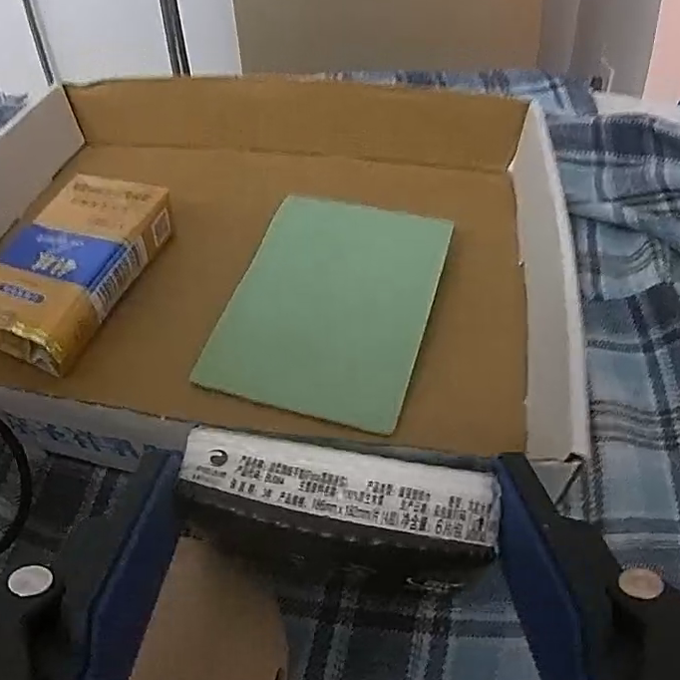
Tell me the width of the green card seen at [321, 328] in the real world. 6.9 cm.
